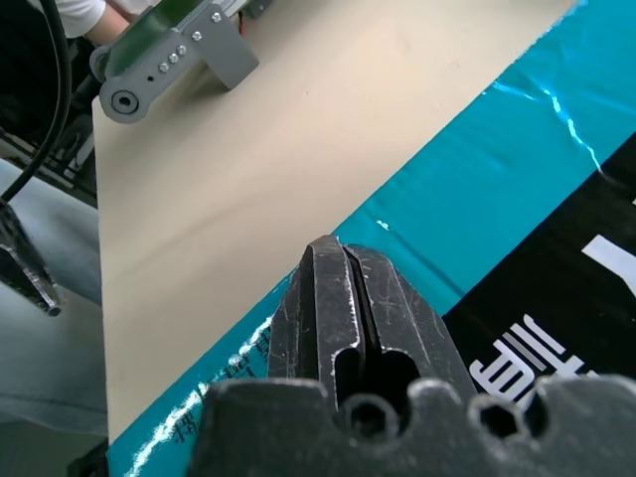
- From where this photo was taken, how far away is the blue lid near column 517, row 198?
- Seen from the camera, the blue lid near column 517, row 198 lies at a depth of 4.4 in.
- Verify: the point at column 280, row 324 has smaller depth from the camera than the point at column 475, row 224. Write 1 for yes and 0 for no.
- 1
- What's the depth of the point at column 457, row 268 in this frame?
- The camera is separated from the point at column 457, row 268 by 4.3 in.
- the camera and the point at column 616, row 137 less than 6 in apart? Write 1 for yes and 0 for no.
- 1
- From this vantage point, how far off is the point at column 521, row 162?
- The point at column 521, row 162 lies at roughly 4.6 in from the camera.
